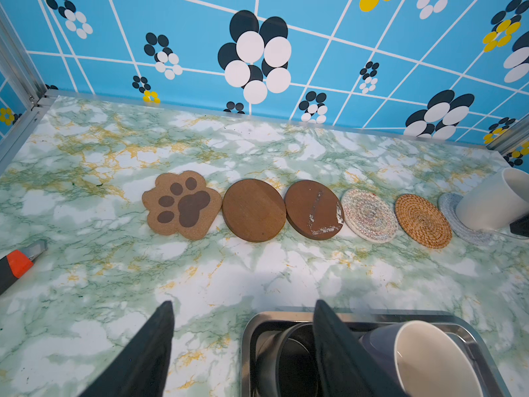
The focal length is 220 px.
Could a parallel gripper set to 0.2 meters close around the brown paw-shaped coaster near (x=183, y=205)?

Yes.

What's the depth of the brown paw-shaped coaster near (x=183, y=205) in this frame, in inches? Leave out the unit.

14.2

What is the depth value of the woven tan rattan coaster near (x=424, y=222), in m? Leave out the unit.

0.425

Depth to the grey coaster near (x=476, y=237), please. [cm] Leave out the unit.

41.8

